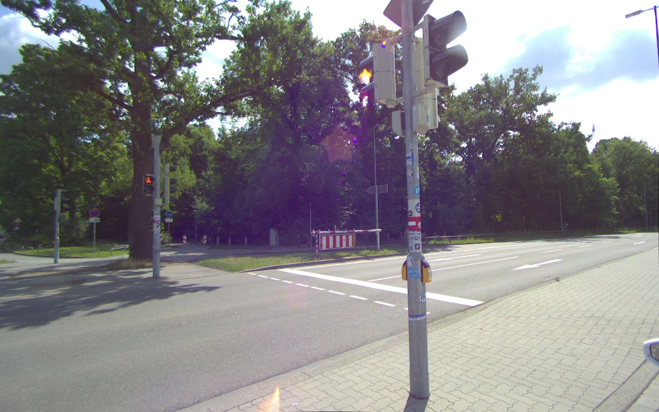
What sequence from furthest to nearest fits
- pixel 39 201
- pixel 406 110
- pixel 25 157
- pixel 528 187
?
pixel 528 187, pixel 39 201, pixel 25 157, pixel 406 110

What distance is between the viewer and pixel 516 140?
53805 mm

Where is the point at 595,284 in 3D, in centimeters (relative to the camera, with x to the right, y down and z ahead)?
(575, 159, 738)

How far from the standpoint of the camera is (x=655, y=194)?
228ft

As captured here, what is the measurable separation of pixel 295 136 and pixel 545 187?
41.1m

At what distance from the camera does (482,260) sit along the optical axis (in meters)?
12.9

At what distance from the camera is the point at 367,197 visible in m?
31.6

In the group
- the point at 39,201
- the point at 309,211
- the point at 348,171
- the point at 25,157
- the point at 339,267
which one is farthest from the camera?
the point at 39,201

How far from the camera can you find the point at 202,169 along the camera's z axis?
50802 millimetres

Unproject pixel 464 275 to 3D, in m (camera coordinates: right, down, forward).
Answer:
(3.64, 1.78, 9.32)

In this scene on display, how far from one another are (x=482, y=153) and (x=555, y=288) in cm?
4571

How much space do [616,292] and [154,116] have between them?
15.1 m

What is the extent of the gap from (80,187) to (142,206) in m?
26.6

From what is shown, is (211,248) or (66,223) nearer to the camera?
(211,248)

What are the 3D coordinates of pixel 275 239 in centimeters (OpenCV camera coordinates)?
(-476, 247, 2822)

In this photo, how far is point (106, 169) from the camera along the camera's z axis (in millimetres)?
36451

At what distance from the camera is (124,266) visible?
475 inches

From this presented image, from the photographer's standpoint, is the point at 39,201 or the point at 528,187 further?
the point at 528,187

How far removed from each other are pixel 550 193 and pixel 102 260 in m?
54.9

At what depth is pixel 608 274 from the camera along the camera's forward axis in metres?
8.60

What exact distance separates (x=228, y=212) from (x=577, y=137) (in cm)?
4618

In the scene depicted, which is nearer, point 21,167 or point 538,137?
point 21,167

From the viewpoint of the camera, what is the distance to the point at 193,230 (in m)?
44.7
